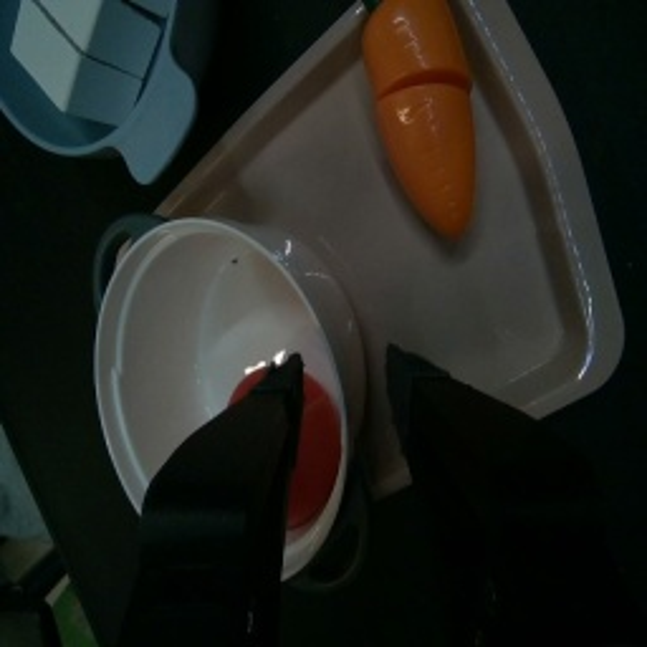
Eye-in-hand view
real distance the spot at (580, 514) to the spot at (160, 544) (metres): 0.075
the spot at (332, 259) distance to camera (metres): 0.217
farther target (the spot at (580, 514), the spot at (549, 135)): spot at (549, 135)
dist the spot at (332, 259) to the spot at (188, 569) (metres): 0.161
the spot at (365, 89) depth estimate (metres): 0.203
